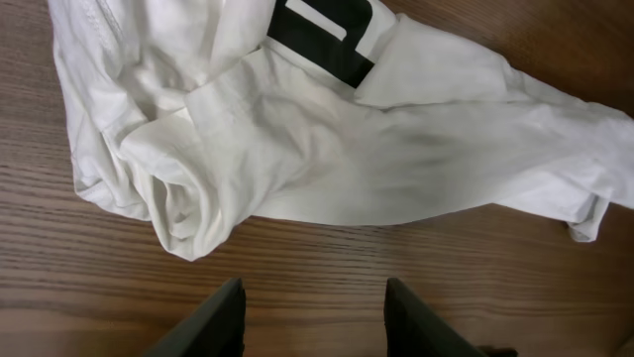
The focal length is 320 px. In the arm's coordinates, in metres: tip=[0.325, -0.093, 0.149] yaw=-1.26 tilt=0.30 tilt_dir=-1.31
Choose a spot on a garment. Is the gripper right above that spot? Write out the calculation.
Garment: pixel (355, 119)
Going straight down, the gripper lands at: (261, 156)
Offset right in the image ≈ 0.071 m
Offset up in the image ≈ 0.008 m
Image right, in the arm's axes = (cos(yaw), sin(yaw)) = (cos(-1.26), sin(-1.26)) = (0.306, -0.952)
Image up, in the arm's axes = (-sin(yaw), cos(yaw)) = (0.952, 0.306)
Move = offset right × image right + offset up × image up = 0.071 × (0.306, -0.952) + 0.008 × (0.952, 0.306) = (0.029, -0.065) m
Target = tip + move = (0.325, -0.093) + (0.029, -0.065) = (0.354, -0.158) m
Distance to move = √(0.029² + (-0.065)²) = 0.071 m
Lined up (within 0.02 m)? 0.071 ≥ 0.02, so no
